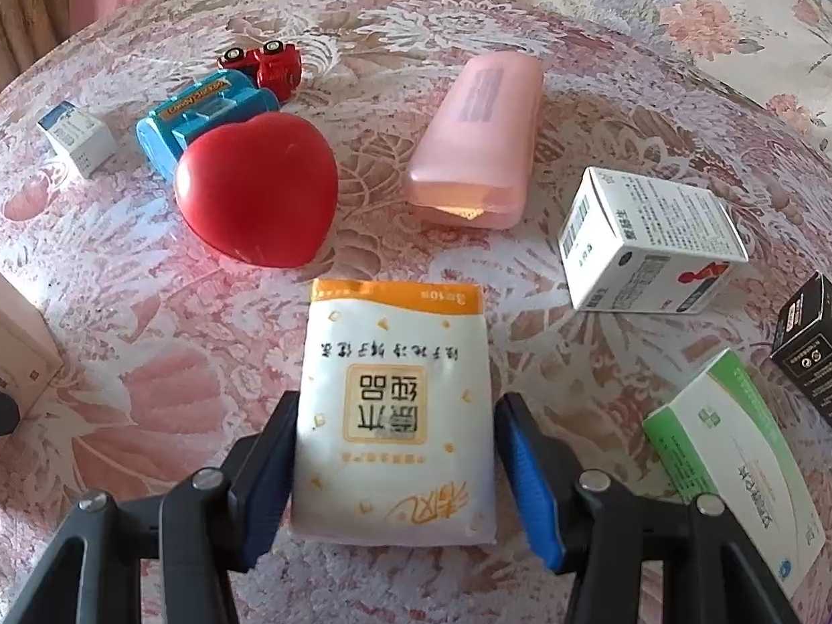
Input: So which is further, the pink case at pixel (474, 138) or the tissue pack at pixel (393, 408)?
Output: pink case
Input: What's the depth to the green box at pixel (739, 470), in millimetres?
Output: 96
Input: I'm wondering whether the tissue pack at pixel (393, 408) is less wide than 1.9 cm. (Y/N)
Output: N
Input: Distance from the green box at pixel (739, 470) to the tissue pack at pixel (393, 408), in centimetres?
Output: 12.1
